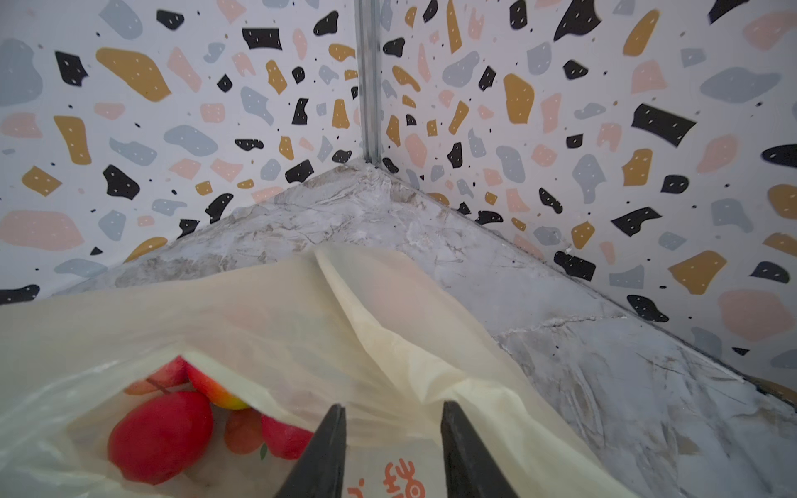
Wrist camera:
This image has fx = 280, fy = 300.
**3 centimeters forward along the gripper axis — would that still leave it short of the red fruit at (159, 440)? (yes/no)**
Yes.

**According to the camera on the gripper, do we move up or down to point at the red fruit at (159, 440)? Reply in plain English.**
Move down in the image.

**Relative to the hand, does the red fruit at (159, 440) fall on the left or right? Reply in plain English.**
It's left for the red fruit at (159, 440).

